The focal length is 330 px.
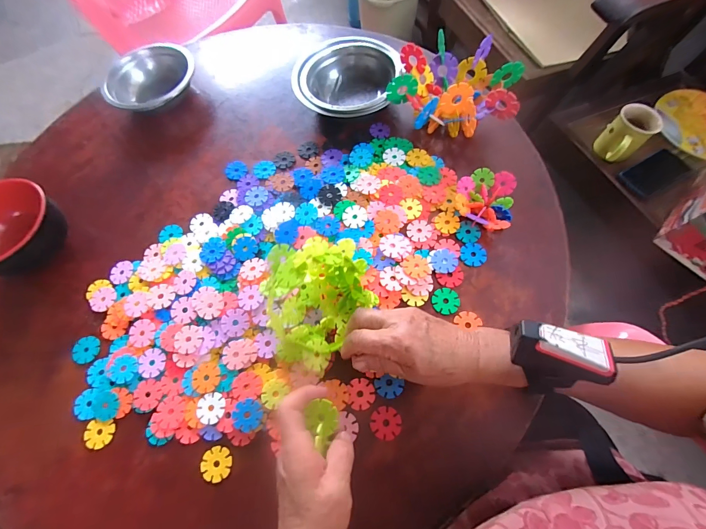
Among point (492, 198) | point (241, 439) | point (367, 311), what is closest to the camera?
point (367, 311)

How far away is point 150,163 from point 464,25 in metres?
0.874

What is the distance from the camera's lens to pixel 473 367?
0.291 meters

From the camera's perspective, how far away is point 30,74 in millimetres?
1332

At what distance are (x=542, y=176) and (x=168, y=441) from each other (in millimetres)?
550

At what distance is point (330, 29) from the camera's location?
58.9 centimetres

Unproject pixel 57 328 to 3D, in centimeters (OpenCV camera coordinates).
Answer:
(-36.2, 7.9, 40.8)

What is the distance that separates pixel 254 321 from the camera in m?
0.389

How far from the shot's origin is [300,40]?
587 mm

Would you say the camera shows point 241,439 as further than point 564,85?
No

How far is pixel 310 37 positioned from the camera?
589mm

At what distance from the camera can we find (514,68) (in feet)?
1.417

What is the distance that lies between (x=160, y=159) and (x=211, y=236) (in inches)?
6.71

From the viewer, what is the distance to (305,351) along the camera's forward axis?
329 mm

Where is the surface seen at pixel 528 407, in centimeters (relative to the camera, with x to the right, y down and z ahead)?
(18.1, 14.7, 34.2)

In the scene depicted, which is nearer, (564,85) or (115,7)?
(564,85)

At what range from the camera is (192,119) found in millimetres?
537

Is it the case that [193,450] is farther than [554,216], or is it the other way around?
[554,216]

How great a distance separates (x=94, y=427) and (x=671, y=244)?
89.4 cm

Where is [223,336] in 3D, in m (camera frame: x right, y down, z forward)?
(-0.150, 0.083, 0.385)

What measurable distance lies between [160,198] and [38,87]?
145.2 centimetres

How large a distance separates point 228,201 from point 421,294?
29.4 centimetres

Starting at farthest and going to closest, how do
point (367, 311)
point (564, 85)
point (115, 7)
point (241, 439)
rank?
point (115, 7)
point (564, 85)
point (241, 439)
point (367, 311)
